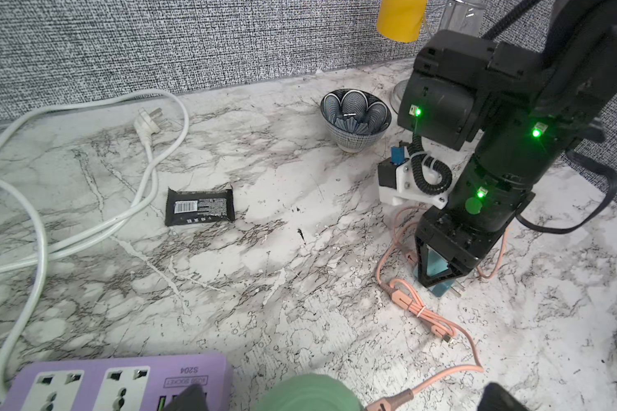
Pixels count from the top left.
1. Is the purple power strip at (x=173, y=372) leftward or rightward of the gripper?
Left
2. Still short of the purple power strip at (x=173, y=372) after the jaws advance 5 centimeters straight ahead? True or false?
True
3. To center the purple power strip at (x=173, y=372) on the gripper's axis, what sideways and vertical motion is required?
Left: 13.6 centimeters, down: 10.7 centimeters
